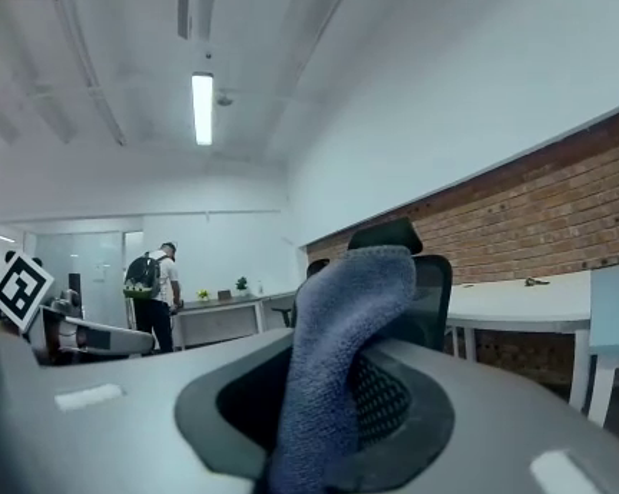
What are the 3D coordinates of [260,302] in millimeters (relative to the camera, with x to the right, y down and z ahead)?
(-629, 715, 2707)

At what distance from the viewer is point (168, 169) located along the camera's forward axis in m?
3.061

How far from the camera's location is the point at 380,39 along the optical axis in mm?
1332

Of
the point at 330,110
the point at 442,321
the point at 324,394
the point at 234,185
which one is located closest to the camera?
the point at 324,394

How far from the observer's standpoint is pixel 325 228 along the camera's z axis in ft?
8.720

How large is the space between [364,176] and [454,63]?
3.833 feet

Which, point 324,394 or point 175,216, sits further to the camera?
point 175,216

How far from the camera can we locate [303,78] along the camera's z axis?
1963 mm

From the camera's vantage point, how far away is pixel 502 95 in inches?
28.07

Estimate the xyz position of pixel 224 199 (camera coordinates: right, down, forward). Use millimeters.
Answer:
(-1407, -757, 3371)

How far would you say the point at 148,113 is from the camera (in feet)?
7.630

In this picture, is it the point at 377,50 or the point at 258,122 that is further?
the point at 258,122

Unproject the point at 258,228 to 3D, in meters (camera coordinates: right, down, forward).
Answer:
(-0.848, -0.302, 3.537)

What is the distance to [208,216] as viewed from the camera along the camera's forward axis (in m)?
3.261

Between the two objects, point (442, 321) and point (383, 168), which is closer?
point (442, 321)

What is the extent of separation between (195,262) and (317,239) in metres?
1.881

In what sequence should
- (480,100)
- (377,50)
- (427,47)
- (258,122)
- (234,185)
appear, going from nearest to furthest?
(480,100), (427,47), (377,50), (258,122), (234,185)

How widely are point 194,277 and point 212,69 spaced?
279.2 centimetres

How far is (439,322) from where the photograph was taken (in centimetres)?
65.6

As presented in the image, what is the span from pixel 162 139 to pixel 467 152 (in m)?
4.069

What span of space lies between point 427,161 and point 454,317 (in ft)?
3.331

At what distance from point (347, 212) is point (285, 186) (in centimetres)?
194.0

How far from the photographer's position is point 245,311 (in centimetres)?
333.4
